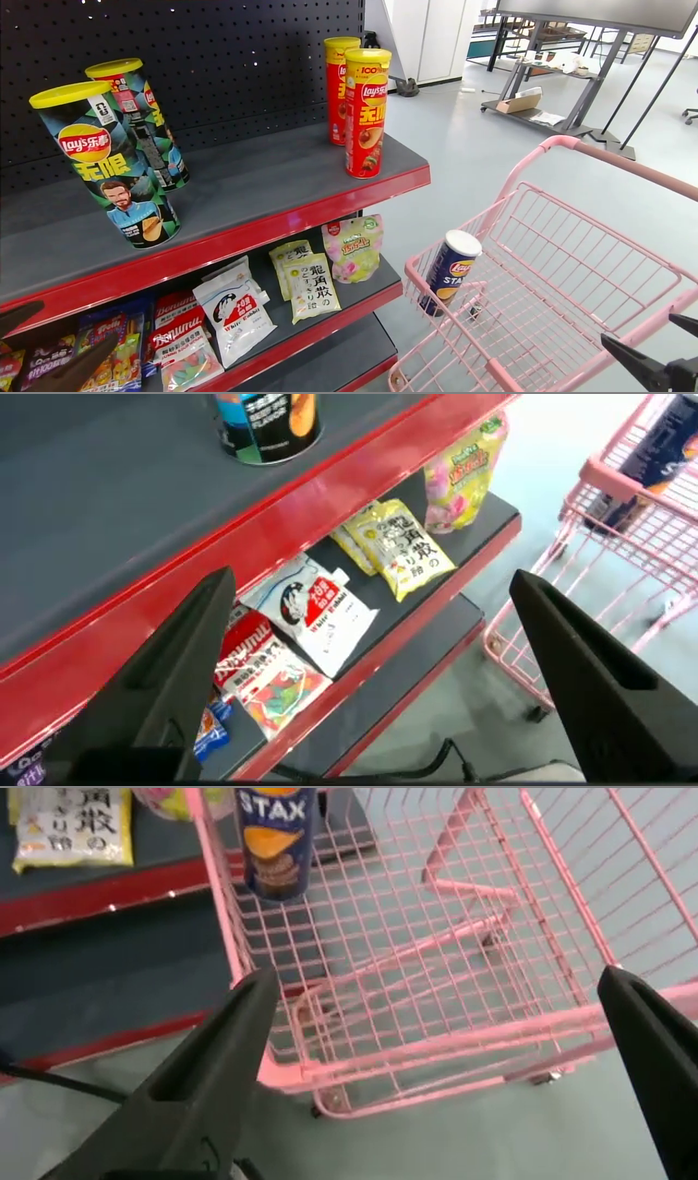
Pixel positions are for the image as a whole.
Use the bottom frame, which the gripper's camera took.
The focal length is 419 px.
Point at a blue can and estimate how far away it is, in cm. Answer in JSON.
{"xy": [275, 830], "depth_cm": 34.1}
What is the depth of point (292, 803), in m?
0.321
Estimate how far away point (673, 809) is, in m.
1.336
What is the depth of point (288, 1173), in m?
0.918
